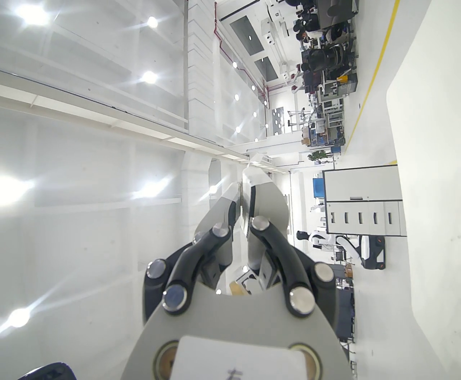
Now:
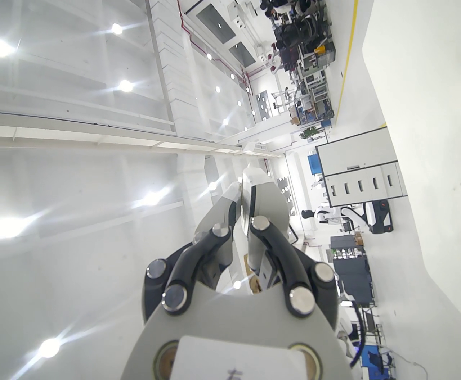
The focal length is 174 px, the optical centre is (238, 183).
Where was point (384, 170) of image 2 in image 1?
[386, 207]
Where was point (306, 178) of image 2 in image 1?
[306, 199]
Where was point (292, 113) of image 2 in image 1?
[304, 134]
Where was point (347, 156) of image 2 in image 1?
[352, 186]
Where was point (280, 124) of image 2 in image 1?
[290, 142]
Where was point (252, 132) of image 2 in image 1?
[262, 144]
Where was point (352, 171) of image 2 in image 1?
[354, 201]
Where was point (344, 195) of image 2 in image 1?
[342, 224]
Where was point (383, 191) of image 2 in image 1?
[382, 227]
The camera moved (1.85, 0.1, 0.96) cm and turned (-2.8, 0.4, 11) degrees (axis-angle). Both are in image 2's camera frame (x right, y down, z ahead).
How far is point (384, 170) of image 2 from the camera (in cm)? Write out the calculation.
Same point in image 1: (386, 207)
Lens distortion: small
With the camera's turn undone = (386, 207) rotated by (2.8, -0.4, -11) degrees = (385, 170)
Shift in x = 385 - 384 = 1 px, too small to triangulate
Estimated depth: about 196.3 cm
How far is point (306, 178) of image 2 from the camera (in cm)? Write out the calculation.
Same point in image 1: (306, 199)
Lens distortion: small
With the camera's turn undone = (306, 199) rotated by (2.8, -0.4, -11) degrees = (305, 177)
Shift in x = 305 - 306 = -1 px, too small to triangulate
Estimated depth: about 694.2 cm
